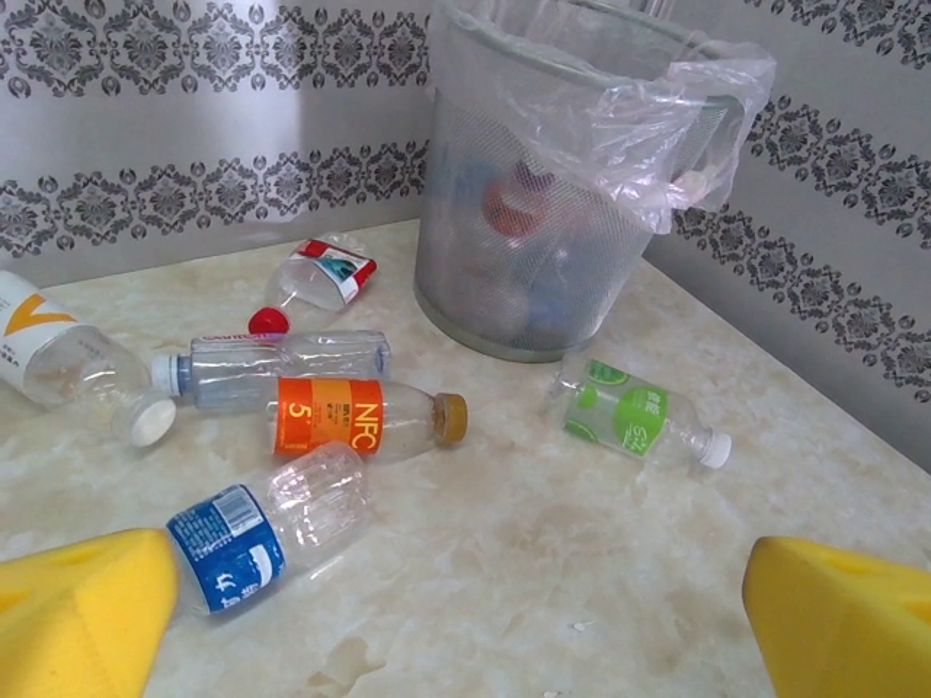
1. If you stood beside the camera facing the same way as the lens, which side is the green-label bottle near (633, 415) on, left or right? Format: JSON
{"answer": "right"}
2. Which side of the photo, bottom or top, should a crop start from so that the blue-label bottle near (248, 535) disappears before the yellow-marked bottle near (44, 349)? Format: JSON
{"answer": "bottom"}
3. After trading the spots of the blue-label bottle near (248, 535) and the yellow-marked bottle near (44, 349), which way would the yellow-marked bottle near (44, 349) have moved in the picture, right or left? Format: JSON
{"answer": "right"}
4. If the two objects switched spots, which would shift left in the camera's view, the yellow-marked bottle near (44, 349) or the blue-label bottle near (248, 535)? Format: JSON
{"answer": "the blue-label bottle"}
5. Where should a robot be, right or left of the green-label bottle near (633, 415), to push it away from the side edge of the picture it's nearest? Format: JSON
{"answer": "right"}
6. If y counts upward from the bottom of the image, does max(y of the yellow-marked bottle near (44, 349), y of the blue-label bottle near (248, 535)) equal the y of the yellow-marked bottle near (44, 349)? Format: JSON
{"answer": "yes"}
